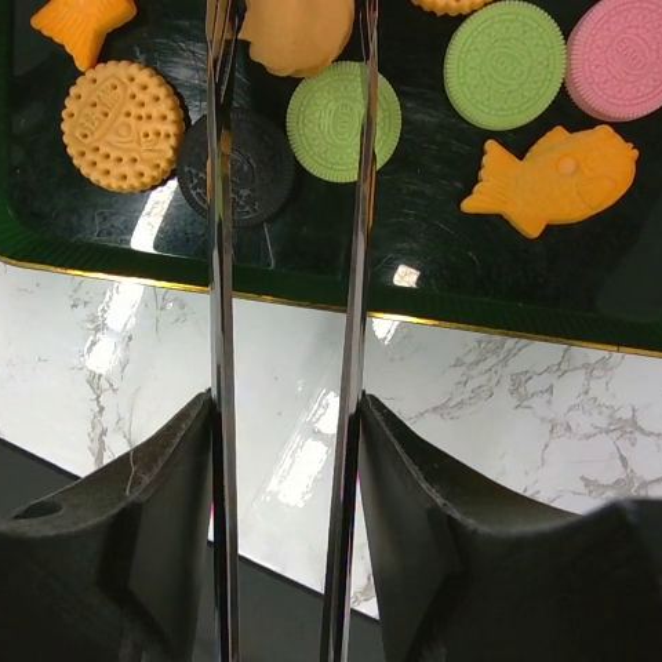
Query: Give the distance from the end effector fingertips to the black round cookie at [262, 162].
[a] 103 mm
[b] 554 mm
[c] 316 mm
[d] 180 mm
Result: a
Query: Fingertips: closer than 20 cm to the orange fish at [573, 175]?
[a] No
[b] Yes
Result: b
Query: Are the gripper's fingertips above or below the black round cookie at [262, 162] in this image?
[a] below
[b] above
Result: a
